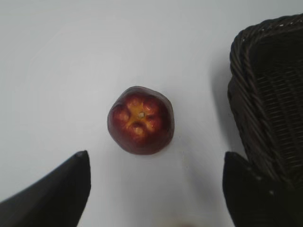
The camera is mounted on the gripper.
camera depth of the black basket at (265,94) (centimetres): 32.0
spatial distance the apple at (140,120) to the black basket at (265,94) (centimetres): 19.2
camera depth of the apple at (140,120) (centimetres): 22.6
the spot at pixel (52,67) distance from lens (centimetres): 29.8
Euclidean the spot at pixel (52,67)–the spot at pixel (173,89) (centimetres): 15.9
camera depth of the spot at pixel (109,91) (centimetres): 30.2
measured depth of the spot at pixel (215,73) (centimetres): 32.6
